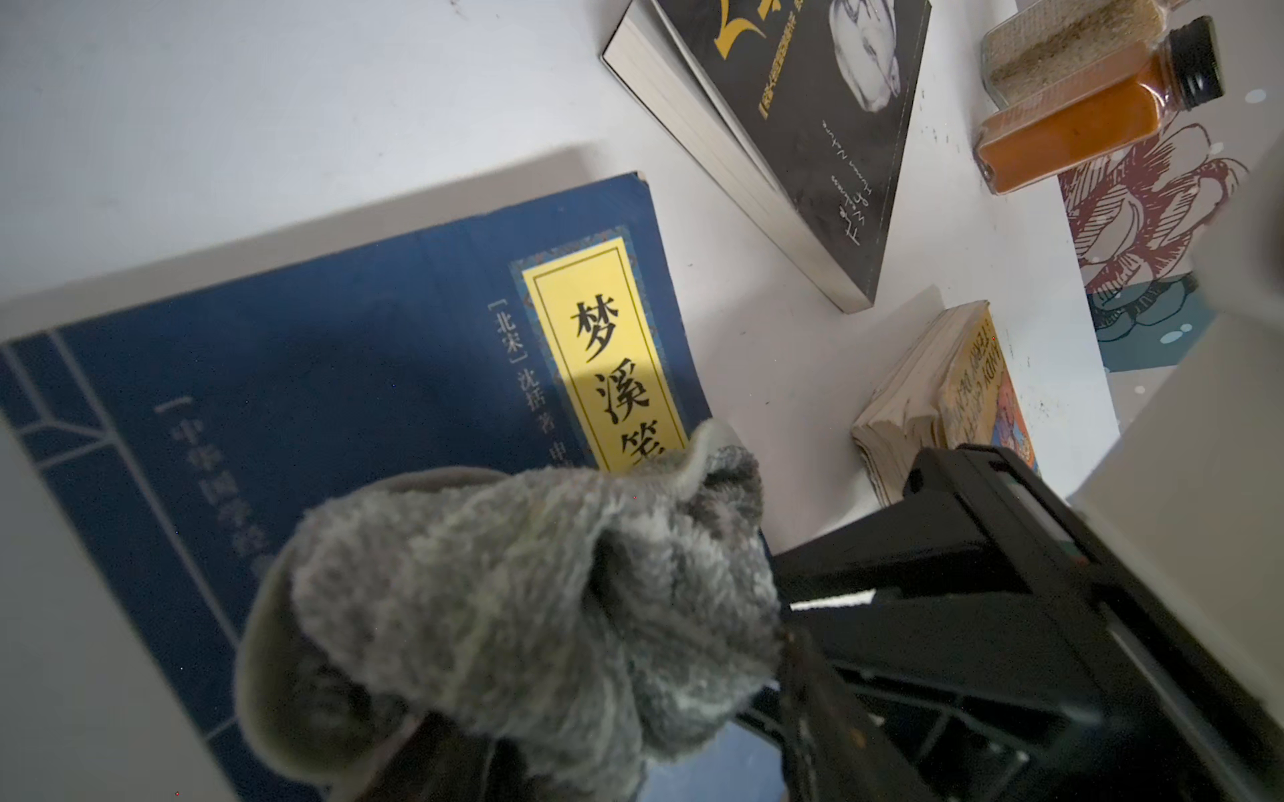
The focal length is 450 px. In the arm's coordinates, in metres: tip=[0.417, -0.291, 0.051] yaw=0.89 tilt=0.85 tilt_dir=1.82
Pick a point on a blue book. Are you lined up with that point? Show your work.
Blue book: pixel (479, 341)
Where the gripper would land if it went straight down: (640, 648)
Error right in the image ≈ -0.032 m
Error up in the image ≈ 0.063 m
Image right, in the arm's axes = (cos(yaw), sin(yaw)) = (cos(0.89), sin(0.89)) = (0.629, 0.777)
Image up, in the arm's axes = (-sin(yaw), cos(yaw)) = (-0.777, 0.629)
Move = error right · image right + error up · image up = -0.032 · (0.629, 0.777) + 0.063 · (-0.777, 0.629) = (-0.069, 0.015) m
Target = tip + move = (0.417, -0.291) + (-0.069, 0.015) = (0.348, -0.276) m
Distance to move = √((-0.069)² + 0.015²) = 0.071 m
Lined up (within 0.02 m)? 0.071 ≥ 0.02, so no
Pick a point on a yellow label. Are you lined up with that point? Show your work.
Yellow label: pixel (582, 288)
Where the gripper would land if it went straight down: (640, 648)
Error right in the image ≈ -0.009 m
Error up in the image ≈ 0.079 m
Image right, in the arm's axes = (cos(yaw), sin(yaw)) = (cos(0.89), sin(0.89)) = (0.629, 0.777)
Image up, in the arm's axes = (-sin(yaw), cos(yaw)) = (-0.777, 0.629)
Move = error right · image right + error up · image up = -0.009 · (0.629, 0.777) + 0.079 · (-0.777, 0.629) = (-0.067, 0.043) m
Target = tip + move = (0.417, -0.291) + (-0.067, 0.043) = (0.350, -0.248) m
Distance to move = √((-0.067)² + 0.043²) = 0.080 m
Lined up (within 0.02 m)? 0.080 ≥ 0.02, so no
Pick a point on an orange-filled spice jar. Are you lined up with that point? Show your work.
Orange-filled spice jar: pixel (1117, 101)
Where the gripper would land if it went straight down: (640, 648)
Error right in the image ≈ 0.306 m
Error up in the image ≈ 0.237 m
Image right, in the arm's axes = (cos(yaw), sin(yaw)) = (cos(0.89), sin(0.89)) = (0.629, 0.777)
Image up, in the arm's axes = (-sin(yaw), cos(yaw)) = (-0.777, 0.629)
Move = error right · image right + error up · image up = 0.306 · (0.629, 0.777) + 0.237 · (-0.777, 0.629) = (0.008, 0.387) m
Target = tip + move = (0.417, -0.291) + (0.008, 0.387) = (0.425, 0.096) m
Distance to move = √(0.008² + 0.387²) = 0.387 m
Lined up (within 0.02 m)? 0.387 ≥ 0.02, so no
